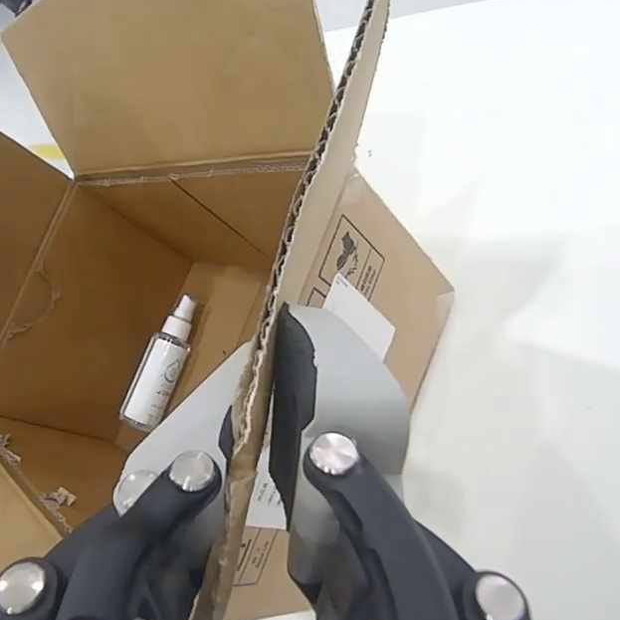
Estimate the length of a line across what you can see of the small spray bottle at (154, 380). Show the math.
Actual size: about 13.1 cm
Opposite edges: (136, 427), (189, 296)
Apparent size = sqrt((189 - 136)^2 + (427 - 296)^2) = 141 px
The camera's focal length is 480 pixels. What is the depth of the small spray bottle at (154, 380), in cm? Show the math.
Distance from the camera = focal length * actual size / apparent size = 480 * 13.1 / 141 = 44.6 cm
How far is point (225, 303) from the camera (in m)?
0.46
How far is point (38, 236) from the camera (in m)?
0.37
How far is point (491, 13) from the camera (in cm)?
39.0
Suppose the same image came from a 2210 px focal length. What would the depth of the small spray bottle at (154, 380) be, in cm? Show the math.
Distance from the camera = focal length * actual size / apparent size = 2210 * 13.1 / 141 = 205.3 cm
